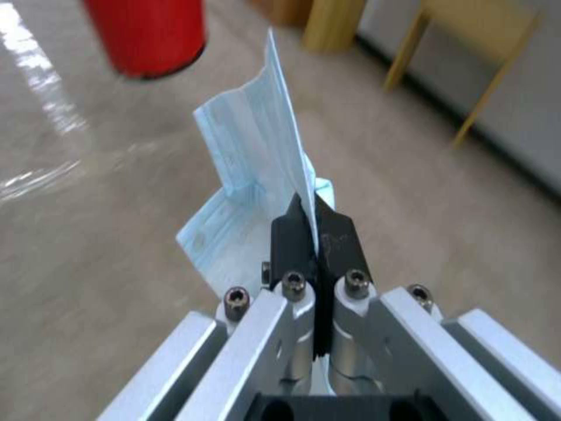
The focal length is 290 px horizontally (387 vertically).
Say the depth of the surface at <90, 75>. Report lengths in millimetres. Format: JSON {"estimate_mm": 641}
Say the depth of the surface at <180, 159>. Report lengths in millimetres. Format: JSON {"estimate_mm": 585}
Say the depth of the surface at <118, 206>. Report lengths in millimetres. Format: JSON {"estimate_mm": 470}
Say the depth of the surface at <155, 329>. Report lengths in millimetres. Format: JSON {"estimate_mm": 380}
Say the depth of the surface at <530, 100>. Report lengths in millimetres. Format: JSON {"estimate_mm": 1097}
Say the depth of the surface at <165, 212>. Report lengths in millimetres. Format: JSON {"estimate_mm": 495}
